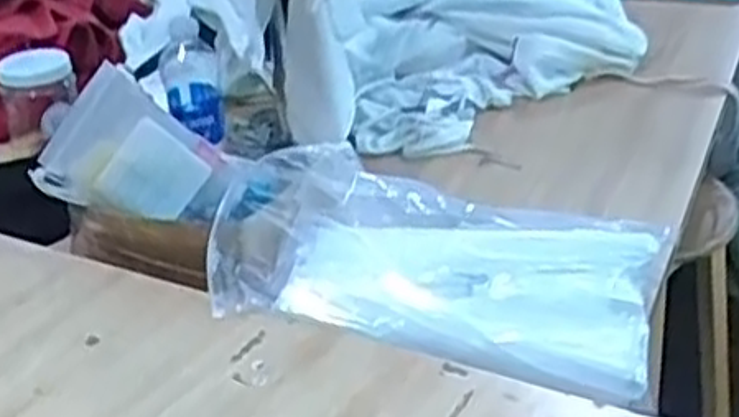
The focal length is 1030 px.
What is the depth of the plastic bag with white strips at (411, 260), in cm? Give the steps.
Opposite edges: (215, 216), (650, 314)
Real size ≈ 40.2 cm
Size in the image = √((650 - 215)² + (314 - 216)²) = 446 px
Distance from the camera = focal length × real size / size in the image = 1030 × 40.2 / 446 = 92.8 cm
